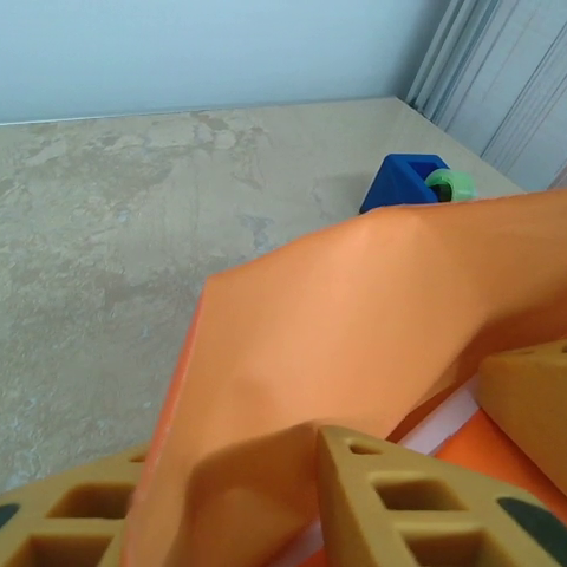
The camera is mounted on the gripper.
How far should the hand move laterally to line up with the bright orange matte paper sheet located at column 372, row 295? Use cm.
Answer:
2.5 cm to the right
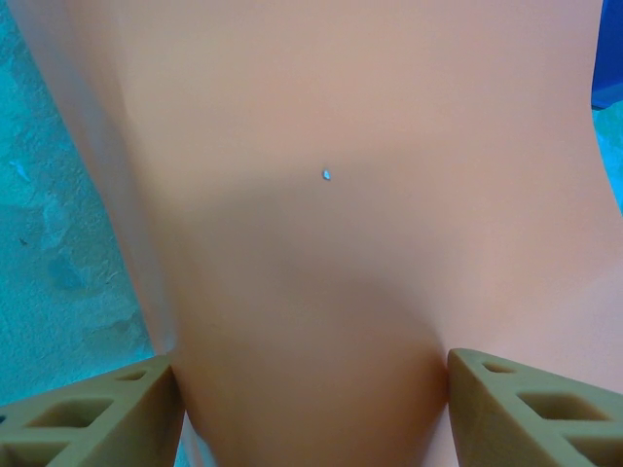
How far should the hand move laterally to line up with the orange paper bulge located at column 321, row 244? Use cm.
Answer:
0.3 cm to the right
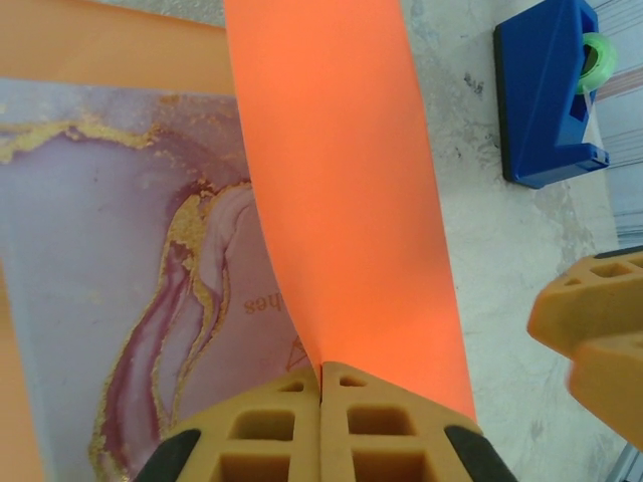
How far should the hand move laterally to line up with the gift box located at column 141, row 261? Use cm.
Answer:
7.3 cm to the left
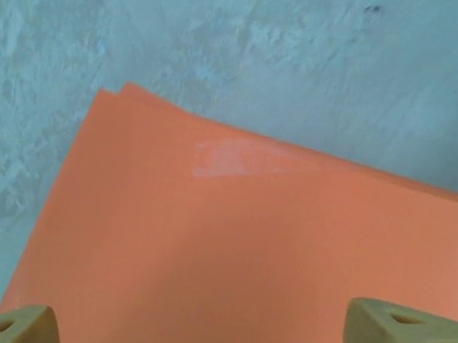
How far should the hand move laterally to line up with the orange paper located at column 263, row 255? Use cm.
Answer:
2.8 cm to the right
